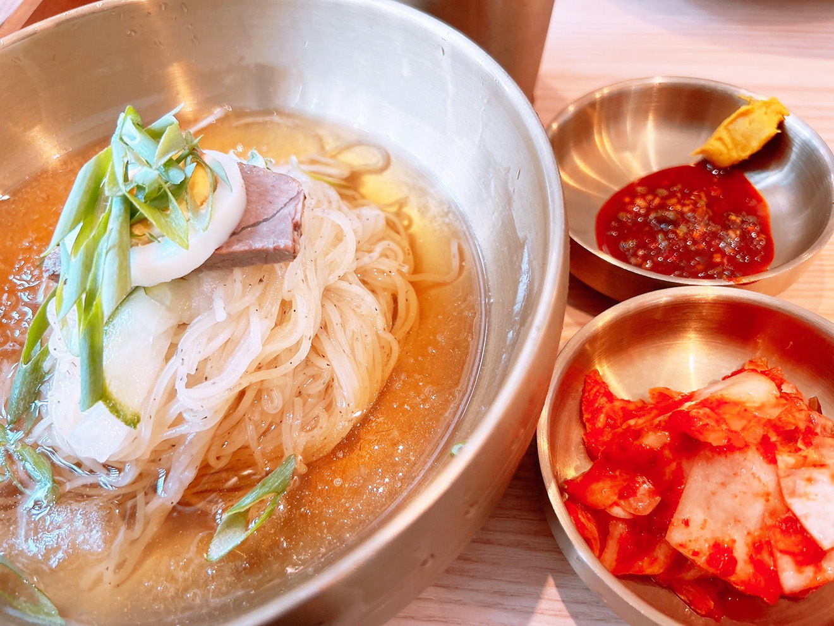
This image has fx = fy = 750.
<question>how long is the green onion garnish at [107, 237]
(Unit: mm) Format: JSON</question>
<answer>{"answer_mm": 86}</answer>
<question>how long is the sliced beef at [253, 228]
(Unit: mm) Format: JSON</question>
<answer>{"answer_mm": 71}</answer>
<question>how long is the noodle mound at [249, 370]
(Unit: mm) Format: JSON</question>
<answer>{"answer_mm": 133}</answer>
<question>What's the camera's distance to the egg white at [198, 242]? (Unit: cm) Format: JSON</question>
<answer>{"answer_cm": 18.7}</answer>
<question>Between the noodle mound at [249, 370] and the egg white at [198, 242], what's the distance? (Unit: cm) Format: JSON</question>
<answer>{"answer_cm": 3.9}</answer>
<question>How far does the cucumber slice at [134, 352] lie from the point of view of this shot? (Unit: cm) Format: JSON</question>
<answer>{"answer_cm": 19.6}</answer>
